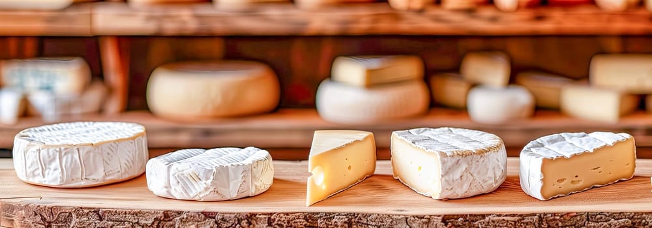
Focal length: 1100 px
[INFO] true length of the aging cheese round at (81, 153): 5 in
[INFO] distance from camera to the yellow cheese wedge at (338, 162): 41 in
